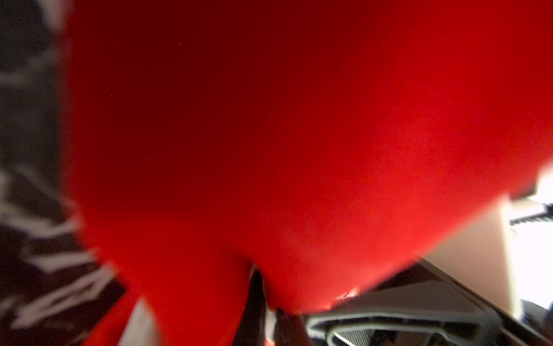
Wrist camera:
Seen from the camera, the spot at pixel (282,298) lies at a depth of 7.0 cm.
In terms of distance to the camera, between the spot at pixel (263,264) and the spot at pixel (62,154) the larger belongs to the spot at pixel (263,264).
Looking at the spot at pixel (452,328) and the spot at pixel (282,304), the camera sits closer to the spot at pixel (282,304).
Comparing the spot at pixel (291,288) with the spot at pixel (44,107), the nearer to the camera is the spot at pixel (44,107).
